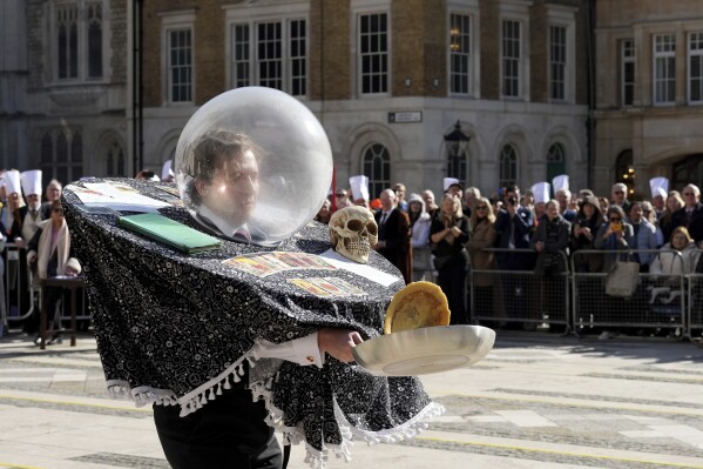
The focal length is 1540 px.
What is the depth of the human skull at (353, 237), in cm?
632.8
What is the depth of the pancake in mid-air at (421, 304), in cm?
548.8
